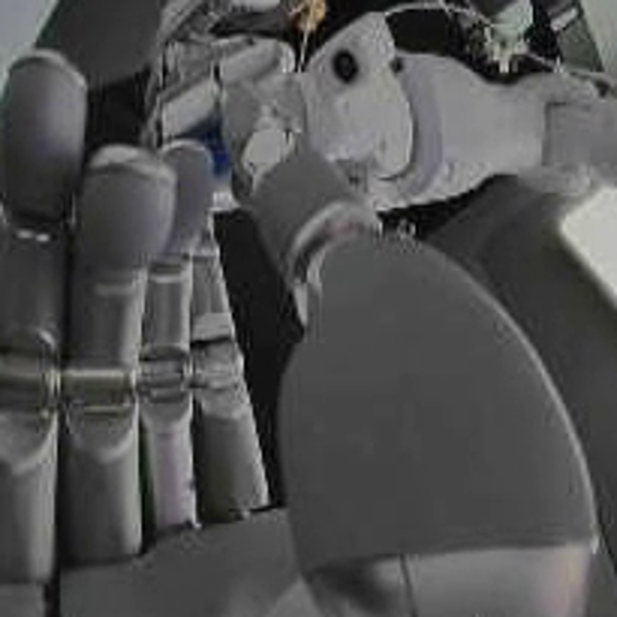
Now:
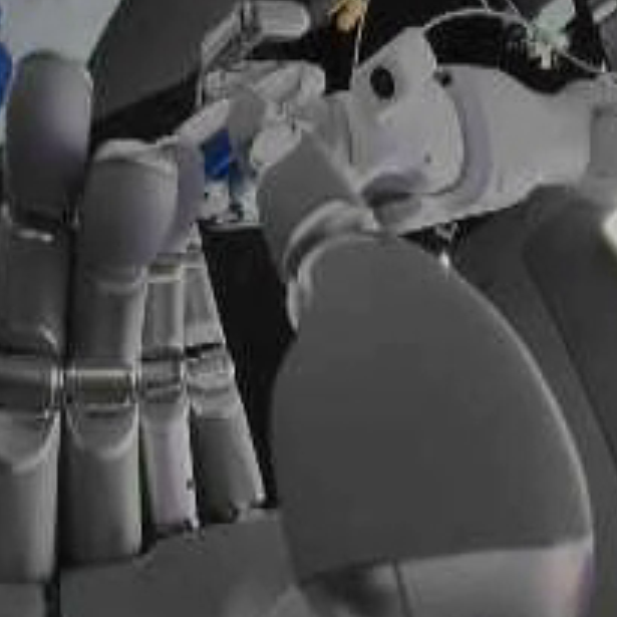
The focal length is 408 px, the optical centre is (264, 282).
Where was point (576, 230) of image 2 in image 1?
[531, 230]
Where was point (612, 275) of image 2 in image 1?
[566, 274]
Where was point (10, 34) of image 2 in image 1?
out of view
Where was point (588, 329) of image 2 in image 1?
[542, 327]
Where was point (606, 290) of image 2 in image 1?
[560, 289]
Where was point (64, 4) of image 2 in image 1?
out of view
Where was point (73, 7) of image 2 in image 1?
out of view
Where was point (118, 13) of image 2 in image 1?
out of view
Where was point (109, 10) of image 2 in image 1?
out of view
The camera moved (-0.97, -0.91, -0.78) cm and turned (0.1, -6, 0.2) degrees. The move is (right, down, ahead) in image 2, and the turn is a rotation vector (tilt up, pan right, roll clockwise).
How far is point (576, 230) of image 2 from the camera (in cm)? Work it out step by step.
Same point in image 1: (531, 230)
Lens distortion: too large to triangulate
Estimated depth ≈ 209.4 cm
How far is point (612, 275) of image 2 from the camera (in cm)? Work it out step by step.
Same point in image 1: (566, 274)
Lens distortion: too large to triangulate
Estimated depth ≈ 172.5 cm
